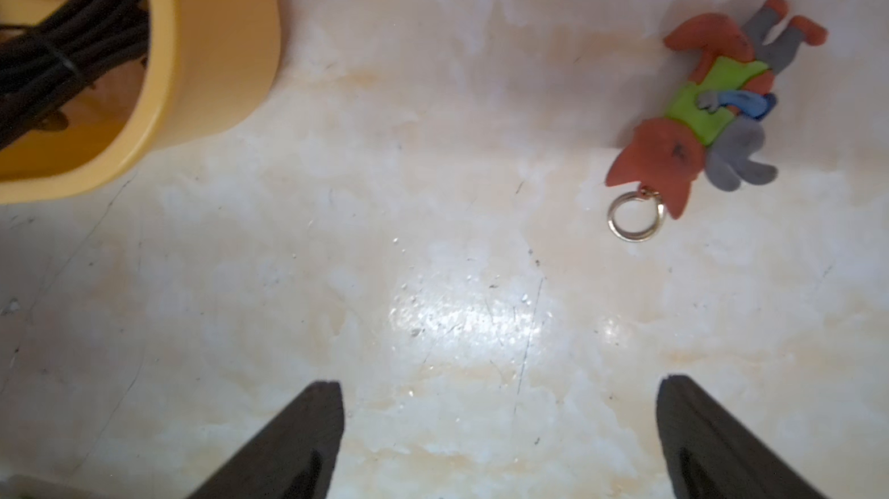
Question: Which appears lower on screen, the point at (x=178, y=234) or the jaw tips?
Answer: In the shot, the jaw tips appear lower than the point at (x=178, y=234).

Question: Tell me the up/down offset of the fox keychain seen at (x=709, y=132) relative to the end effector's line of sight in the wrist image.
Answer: Around 4.6 cm up, I think.

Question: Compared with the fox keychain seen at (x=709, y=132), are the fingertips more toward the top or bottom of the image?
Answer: The fingertips are nearer the bottom of the image than the fox keychain seen at (x=709, y=132).

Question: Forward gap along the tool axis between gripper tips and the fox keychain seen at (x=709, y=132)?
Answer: The fox keychain seen at (x=709, y=132) is 6.6 cm ahead.

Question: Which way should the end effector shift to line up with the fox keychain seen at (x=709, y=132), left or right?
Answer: Confirmed: right.

